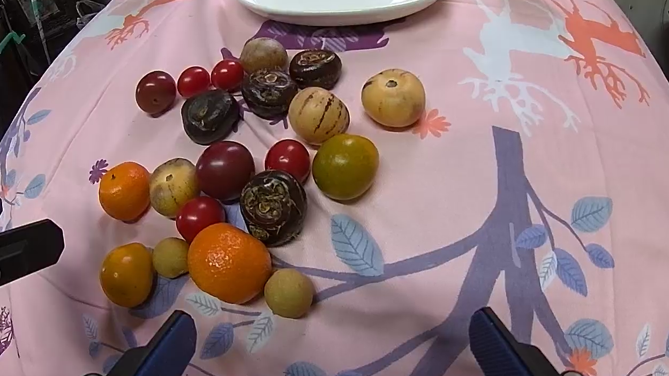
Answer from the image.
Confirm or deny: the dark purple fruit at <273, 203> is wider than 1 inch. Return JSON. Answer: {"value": true}
